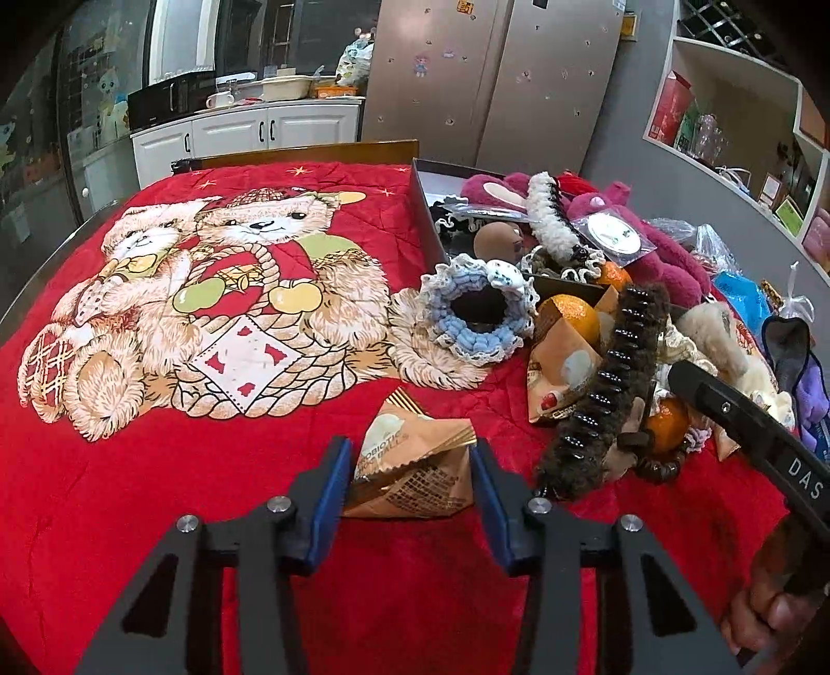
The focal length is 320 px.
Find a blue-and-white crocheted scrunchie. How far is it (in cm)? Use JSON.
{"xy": [465, 275], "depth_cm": 14.9}
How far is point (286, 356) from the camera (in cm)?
15.1
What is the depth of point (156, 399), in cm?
12.0
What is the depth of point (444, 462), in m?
0.101
